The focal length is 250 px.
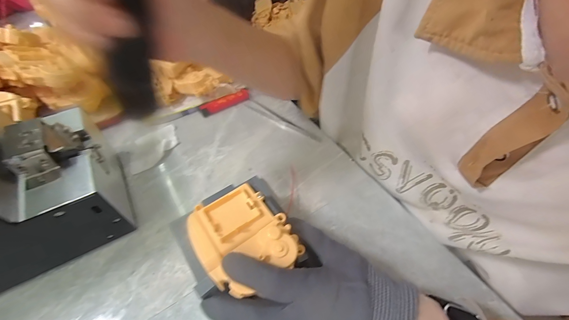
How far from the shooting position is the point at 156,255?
0.259 meters

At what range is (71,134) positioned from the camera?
0.242 meters

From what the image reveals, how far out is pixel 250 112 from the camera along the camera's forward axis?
393 millimetres

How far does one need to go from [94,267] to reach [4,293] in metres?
0.071

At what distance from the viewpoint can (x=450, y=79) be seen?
0.193 metres

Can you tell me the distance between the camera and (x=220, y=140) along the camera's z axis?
35.5 centimetres

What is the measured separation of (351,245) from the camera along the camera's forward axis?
0.269m

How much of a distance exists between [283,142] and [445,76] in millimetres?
207

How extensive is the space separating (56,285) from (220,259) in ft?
0.563

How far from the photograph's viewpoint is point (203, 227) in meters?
0.217

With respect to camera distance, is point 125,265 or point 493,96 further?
point 125,265

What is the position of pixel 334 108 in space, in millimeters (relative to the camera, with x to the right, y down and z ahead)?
(61, -64, 314)

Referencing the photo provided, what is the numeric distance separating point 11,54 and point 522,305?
64.8 centimetres

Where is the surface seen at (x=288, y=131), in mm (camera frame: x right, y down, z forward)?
(6, -41, 367)

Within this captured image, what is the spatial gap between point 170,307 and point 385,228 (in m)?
0.230

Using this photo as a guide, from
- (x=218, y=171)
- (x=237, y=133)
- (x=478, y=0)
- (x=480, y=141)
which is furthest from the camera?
(x=237, y=133)

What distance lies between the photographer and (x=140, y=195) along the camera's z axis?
29.9 cm

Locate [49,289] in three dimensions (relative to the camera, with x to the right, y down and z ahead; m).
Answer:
(-0.219, 0.121, 0.237)

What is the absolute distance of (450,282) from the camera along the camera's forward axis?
24.8cm

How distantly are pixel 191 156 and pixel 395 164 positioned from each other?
253mm

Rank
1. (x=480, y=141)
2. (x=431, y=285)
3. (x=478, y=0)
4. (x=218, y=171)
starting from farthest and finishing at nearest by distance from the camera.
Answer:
(x=218, y=171)
(x=431, y=285)
(x=480, y=141)
(x=478, y=0)

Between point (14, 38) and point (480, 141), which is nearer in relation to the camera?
point (480, 141)

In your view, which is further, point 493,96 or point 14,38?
point 14,38
